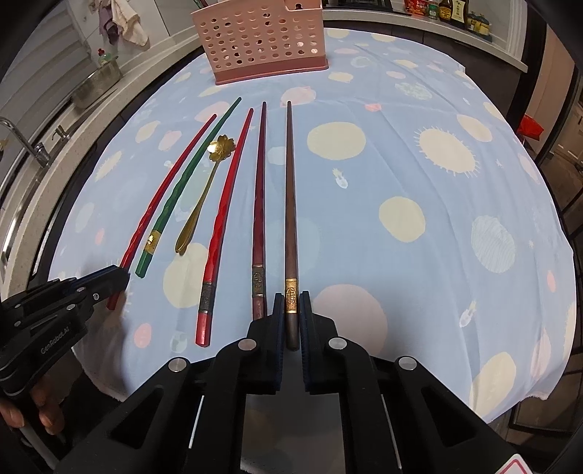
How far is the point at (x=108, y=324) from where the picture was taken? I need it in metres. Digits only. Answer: 0.134
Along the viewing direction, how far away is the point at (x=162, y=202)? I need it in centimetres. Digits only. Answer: 18.0
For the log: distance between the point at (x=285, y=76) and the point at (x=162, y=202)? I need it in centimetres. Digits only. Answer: 24.4
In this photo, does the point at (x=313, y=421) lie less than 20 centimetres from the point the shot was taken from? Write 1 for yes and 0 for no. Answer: 1
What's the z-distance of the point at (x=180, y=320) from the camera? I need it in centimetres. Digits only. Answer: 12.9
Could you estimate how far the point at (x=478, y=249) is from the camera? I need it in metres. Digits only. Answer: 0.118
